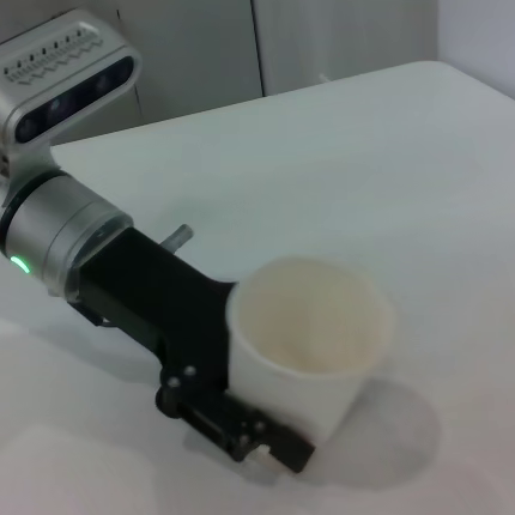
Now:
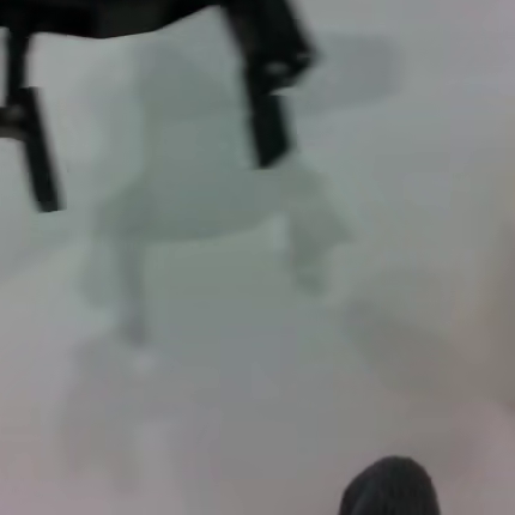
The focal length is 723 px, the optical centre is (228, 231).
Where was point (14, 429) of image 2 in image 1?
out of view
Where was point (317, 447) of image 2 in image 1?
out of view
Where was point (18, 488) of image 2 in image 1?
out of view
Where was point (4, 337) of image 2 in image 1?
out of view
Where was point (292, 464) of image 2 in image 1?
out of view
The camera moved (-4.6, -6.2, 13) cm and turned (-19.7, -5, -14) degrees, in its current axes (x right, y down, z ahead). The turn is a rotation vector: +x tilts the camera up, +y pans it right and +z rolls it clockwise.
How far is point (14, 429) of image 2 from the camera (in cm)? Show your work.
Match in image 1: out of view, so can't triangulate
Depth ≈ 24.9 cm
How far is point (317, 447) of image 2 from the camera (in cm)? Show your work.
Match in image 1: out of view, so can't triangulate
Depth ≈ 24.6 cm
